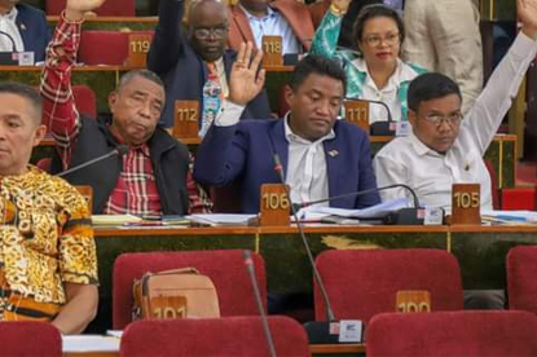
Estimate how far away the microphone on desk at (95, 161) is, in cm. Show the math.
Opposite edges: (60, 177), (127, 147)
Real size ≈ 19.5 cm
Apparent size = √((127 − 60)² + (177 − 147)²) = 73 px
Focal length ≈ 2460 px
Distance = focal length × real size ÷ apparent size = 2460 × 19.5 ÷ 73 = 657.1 cm
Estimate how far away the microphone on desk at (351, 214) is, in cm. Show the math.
Opposite edges: (294, 213), (424, 215)
Real size ≈ 33.0 cm
Apparent size = √((424 − 294)² + (215 − 213)²) = 130 px
Distance = focal length × real size ÷ apparent size = 2460 × 33.0 ÷ 130 = 624.5 cm
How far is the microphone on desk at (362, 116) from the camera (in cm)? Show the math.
Opposite edges: (343, 114), (396, 124)
Real size ≈ 17.4 cm
Apparent size = √((396 − 343)² + (124 − 114)²) = 54 px
Distance = focal length × real size ÷ apparent size = 2460 × 17.4 ÷ 54 = 792.7 cm
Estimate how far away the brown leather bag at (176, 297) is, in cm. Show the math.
Opposite edges: (133, 294), (217, 292)
Real size ≈ 17.9 cm
Apparent size = √((217 − 133)² + (294 − 292)²) = 84 px
Distance = focal length × real size ÷ apparent size = 2460 × 17.9 ÷ 84 = 524.2 cm
